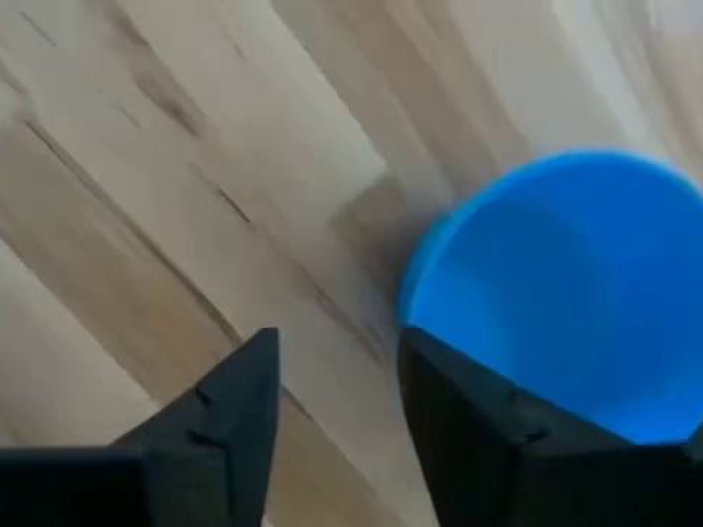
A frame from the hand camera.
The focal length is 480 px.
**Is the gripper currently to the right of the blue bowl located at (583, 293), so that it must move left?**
no

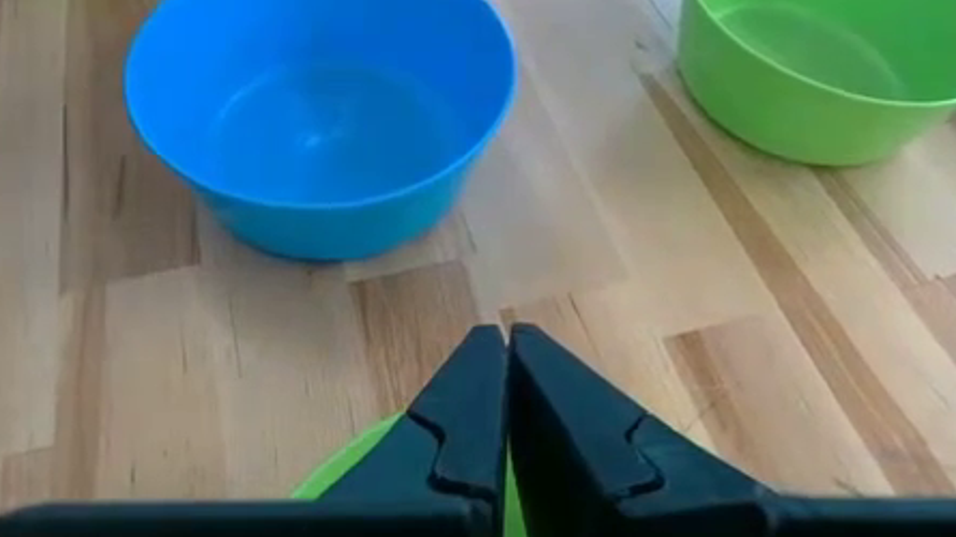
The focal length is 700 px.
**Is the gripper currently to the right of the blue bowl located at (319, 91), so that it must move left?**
yes

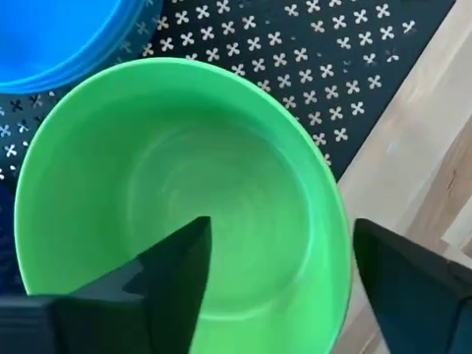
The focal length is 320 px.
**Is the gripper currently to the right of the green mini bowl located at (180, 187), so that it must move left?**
yes

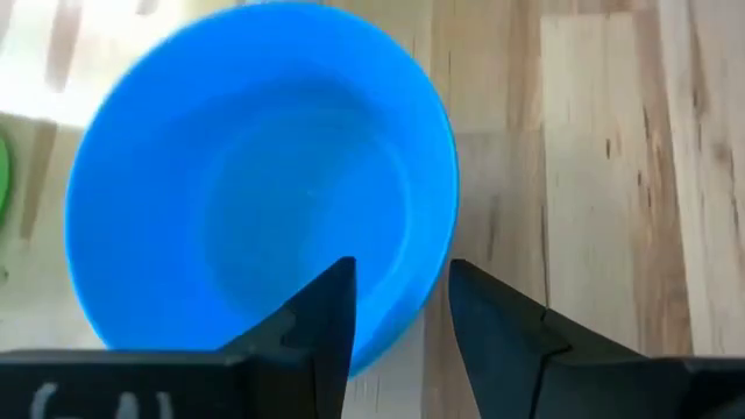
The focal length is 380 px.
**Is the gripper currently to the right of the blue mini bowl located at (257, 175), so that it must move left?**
yes

